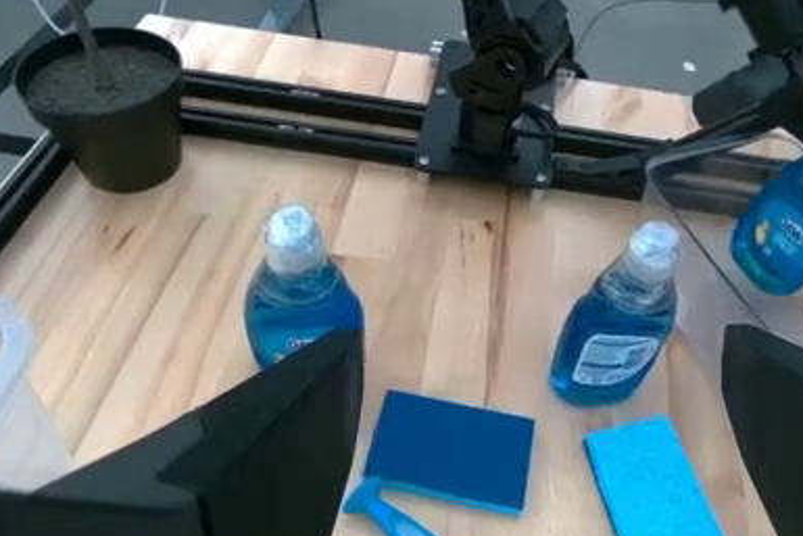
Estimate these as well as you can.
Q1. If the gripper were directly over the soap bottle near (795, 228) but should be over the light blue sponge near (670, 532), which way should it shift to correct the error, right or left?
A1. left

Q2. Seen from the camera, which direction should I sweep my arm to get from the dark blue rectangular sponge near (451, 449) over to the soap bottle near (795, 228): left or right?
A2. right

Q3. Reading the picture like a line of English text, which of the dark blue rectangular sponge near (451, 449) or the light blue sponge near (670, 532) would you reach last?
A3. the light blue sponge

